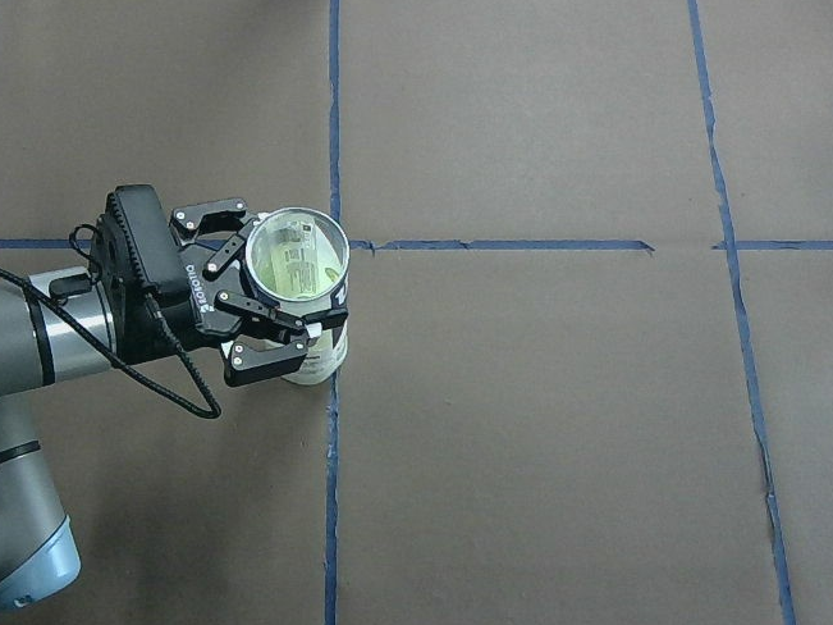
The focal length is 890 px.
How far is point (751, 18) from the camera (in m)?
0.998
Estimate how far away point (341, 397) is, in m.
0.845
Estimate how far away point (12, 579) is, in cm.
64.2
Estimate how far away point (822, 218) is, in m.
0.907
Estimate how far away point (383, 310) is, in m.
0.872
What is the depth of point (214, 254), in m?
0.659
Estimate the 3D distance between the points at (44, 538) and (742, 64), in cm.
85.7
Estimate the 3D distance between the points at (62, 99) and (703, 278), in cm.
68.9
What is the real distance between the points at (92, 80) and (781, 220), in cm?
73.7
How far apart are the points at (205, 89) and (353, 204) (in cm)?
21.4
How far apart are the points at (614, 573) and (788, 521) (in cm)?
16.4
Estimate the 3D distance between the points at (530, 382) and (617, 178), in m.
0.246
